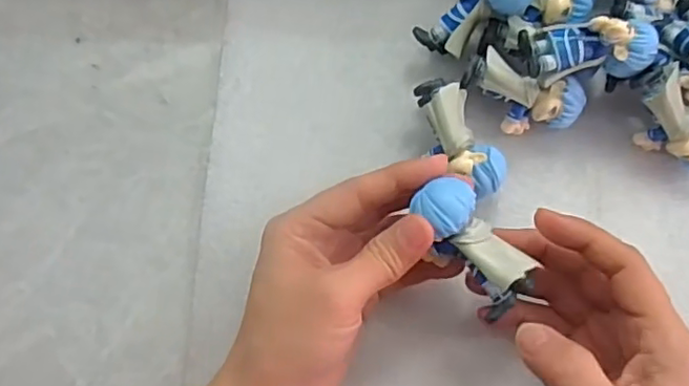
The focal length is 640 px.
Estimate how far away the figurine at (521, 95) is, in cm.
33.1
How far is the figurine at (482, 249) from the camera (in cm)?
27.3
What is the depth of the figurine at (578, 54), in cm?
30.7
